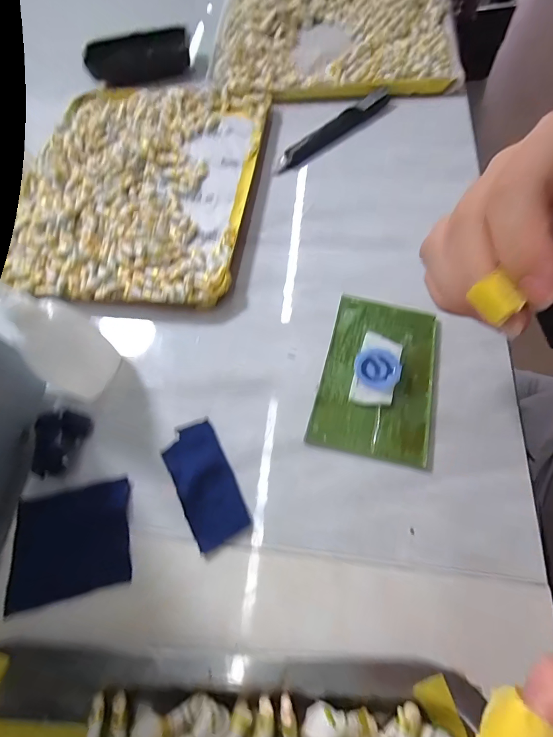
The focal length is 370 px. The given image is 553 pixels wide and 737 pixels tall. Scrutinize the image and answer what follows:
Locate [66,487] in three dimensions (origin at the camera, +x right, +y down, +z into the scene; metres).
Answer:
(-0.125, 0.071, 0.223)

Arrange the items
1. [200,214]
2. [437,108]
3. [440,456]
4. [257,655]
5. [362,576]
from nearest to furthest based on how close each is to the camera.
[257,655]
[362,576]
[440,456]
[200,214]
[437,108]

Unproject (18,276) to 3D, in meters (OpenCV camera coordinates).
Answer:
(-0.195, -0.069, 0.282)

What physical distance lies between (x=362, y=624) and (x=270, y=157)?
1.147ft

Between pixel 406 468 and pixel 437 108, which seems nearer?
pixel 406 468

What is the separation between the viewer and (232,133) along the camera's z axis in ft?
1.128

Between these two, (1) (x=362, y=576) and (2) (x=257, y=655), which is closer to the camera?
(2) (x=257, y=655)

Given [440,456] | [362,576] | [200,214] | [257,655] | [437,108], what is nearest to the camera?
[257,655]

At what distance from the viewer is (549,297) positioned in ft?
0.398

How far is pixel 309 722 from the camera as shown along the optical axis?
0.159m

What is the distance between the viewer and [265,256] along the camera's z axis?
0.945 ft

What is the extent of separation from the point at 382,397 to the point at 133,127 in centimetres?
33.1

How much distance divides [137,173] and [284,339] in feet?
0.694

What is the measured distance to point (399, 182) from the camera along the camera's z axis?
0.310 meters

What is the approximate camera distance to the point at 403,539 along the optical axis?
0.198 metres

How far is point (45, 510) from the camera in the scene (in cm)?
22.0

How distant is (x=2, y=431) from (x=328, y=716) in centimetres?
21.4

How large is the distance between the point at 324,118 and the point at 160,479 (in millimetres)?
341

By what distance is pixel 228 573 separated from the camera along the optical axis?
0.194 meters

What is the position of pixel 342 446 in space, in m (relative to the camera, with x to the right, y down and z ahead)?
(0.039, 0.046, 0.219)

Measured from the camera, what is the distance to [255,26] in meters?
0.389

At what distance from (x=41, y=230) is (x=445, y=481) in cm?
33.5

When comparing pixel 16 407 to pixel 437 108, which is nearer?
pixel 16 407
